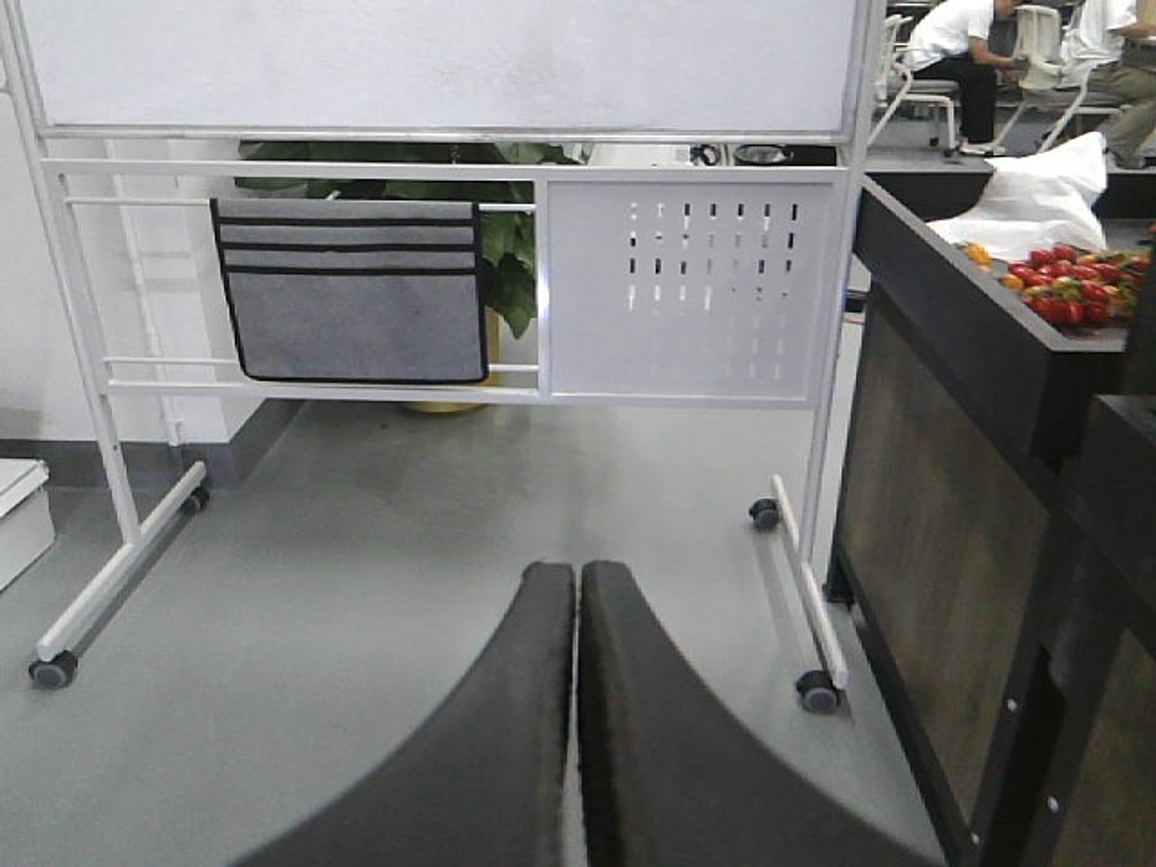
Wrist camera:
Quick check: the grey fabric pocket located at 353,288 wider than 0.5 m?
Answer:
no
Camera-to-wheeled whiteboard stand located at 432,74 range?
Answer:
1.24 m
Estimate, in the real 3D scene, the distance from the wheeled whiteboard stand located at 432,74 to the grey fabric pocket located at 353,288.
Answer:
0.34 m
